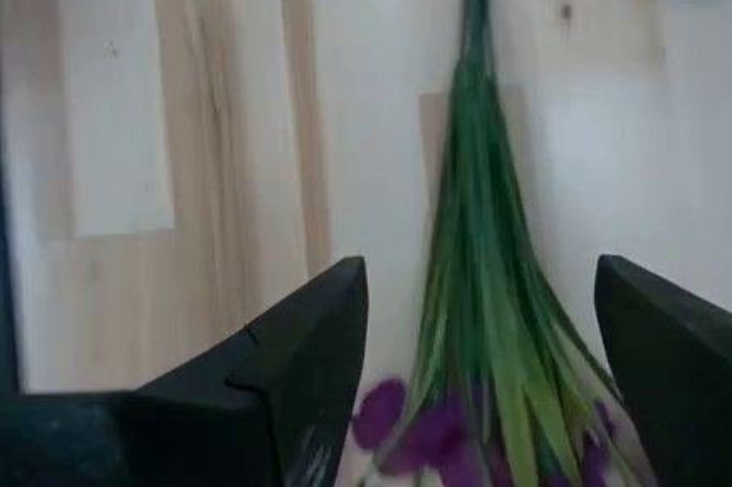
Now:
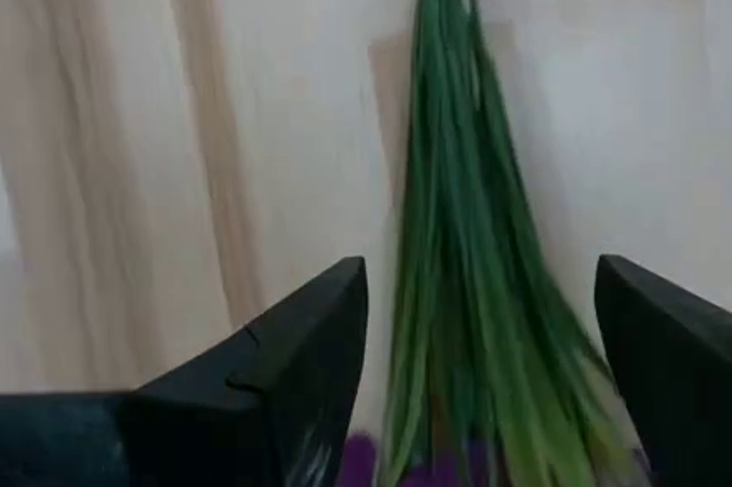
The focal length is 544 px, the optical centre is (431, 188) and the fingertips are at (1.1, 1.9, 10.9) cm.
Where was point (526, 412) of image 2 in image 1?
[512, 361]
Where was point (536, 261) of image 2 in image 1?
[527, 253]
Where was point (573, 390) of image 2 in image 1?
[549, 347]
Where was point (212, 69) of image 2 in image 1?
[311, 116]
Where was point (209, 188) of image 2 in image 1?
[302, 196]
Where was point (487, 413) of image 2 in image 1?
[484, 360]
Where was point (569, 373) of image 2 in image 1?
[547, 335]
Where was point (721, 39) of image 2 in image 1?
[683, 103]
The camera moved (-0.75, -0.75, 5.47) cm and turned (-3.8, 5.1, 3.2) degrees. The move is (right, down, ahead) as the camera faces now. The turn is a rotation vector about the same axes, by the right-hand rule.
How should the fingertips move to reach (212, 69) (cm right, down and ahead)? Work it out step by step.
In image 1: (311, 116)
Lens distortion: small
Without the rotation = (311, 116) rotated by (3.8, -5.1, -3.2) degrees = (252, 85)
Disparity in x = 252 - 212 = 40 px
Pixels from centre = 252 - 431 = -179 px
Depth = (focal length × move right - pixels from centre × move ahead) / disparity = (544 × (-0.75) - (-179) × 5.47) / 40 = (-408 - (-979.13)) / 40 = 571.13 / 40 = 14.3 cm
Right of the camera = (x - centre x) × depth / focal length = (212 - 431) × 14.3 / 544 = -5.8 cm
Down from the camera = (y - centre y) × depth / focal length = (69 - 188) × 14.3 / 544 = -3.1 cm
From the fingertips = (right, down, depth) - fingertips = (-5.8, -3.1, 14.3) - (1.1, 1.9, 10.9) = (-6.9, -5.0, 3.4) cm
Would closing now pinch that exact spot? no
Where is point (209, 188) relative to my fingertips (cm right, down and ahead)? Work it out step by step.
In image 1: (302, 196)
Lens distortion: small
Without the rotation = (302, 196) rotated by (3.8, -5.1, -3.2) degrees = (249, 168)
Disparity in x = 249 - 209 = 40 px
Pixels from centre = 249 - 431 = -182 px
Depth = (focal length × move right - pixels from centre × move ahead) / disparity = (544 × (-0.75) - (-182) × 5.47) / 40 = (-408 - (-995.54)) / 40 = 587.54 / 40 = 14.7 cm
Right of the camera = (x - centre x) × depth / focal length = (209 - 431) × 14.7 / 544 = -6.0 cm
Down from the camera = (y - centre y) × depth / focal length = (188 - 188) × 14.7 / 544 = 0.0 cm
From the fingertips = (right, down, depth) - fingertips = (-6.0, 0.0, 14.7) - (1.1, 1.9, 10.9) = (-7.1, -1.9, 3.8) cm
Would closing now pinch that exact spot? no
